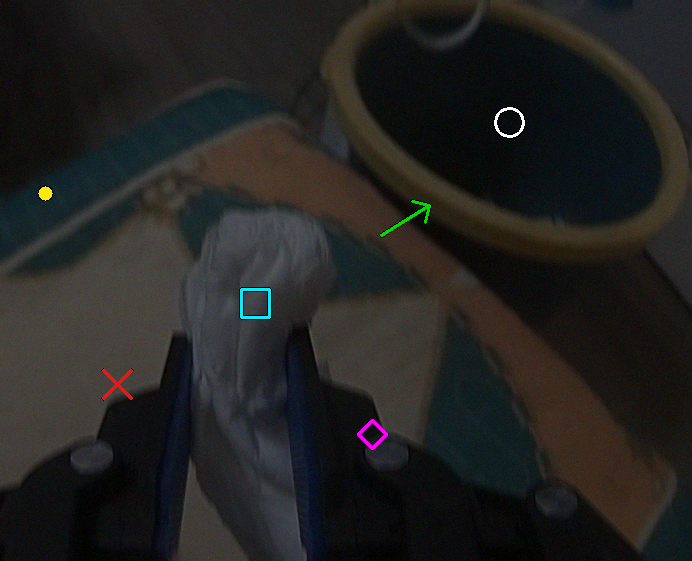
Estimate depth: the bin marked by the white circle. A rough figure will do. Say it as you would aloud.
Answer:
Four hundred eighty-six millimetres.
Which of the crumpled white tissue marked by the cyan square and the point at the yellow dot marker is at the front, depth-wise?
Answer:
The crumpled white tissue marked by the cyan square.
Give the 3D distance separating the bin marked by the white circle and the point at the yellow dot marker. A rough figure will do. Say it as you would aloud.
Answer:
Three hundred ninety-four millimetres.
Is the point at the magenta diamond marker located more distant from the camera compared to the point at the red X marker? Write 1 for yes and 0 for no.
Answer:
0
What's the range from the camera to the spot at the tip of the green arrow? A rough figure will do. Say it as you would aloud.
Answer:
Two hundred eighty-two millimetres.
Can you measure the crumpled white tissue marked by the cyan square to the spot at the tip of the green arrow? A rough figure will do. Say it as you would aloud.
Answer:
One hundred eighty-nine millimetres.
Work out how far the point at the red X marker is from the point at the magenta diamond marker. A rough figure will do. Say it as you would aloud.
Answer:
One hundred ninety-nine millimetres.
